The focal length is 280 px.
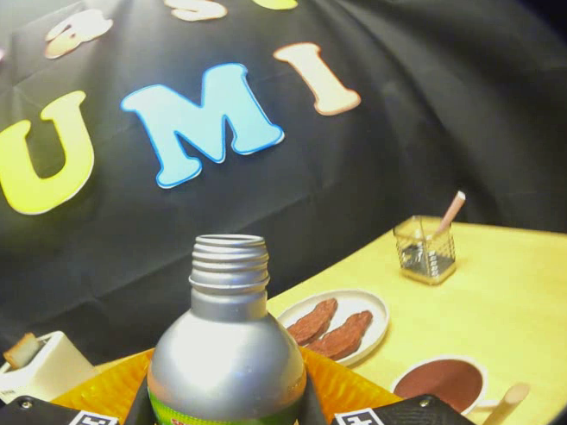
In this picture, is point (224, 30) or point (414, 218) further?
point (224, 30)

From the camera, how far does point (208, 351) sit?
84 mm

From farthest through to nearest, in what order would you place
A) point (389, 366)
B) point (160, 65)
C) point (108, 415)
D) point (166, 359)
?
point (160, 65)
point (389, 366)
point (166, 359)
point (108, 415)

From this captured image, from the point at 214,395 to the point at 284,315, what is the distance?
379mm

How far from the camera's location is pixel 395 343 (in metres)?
0.329

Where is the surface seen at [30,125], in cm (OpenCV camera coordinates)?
(-61.0, -28.4, 46.9)

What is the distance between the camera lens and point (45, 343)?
30.7 centimetres

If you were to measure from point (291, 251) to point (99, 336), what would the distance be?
53.3 centimetres

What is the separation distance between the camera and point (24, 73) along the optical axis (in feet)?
1.501

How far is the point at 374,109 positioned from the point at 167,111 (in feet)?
2.023

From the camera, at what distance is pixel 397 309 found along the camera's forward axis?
40.5 centimetres

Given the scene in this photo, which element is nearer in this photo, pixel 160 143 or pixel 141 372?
pixel 141 372

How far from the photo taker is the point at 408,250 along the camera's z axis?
483 millimetres

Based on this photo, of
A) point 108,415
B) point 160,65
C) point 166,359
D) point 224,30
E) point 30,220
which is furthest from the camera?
point 224,30

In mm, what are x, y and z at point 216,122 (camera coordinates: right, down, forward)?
(-152, -251, 637)

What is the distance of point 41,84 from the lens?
0.481m

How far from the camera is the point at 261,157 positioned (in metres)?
0.674

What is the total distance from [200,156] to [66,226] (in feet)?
1.189

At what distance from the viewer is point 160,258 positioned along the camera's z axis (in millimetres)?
573

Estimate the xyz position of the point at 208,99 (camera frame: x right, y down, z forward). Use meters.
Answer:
(-0.171, -0.327, 0.637)

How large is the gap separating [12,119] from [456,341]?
3.464 feet

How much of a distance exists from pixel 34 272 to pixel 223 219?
19.13 inches

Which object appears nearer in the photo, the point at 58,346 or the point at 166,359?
the point at 166,359
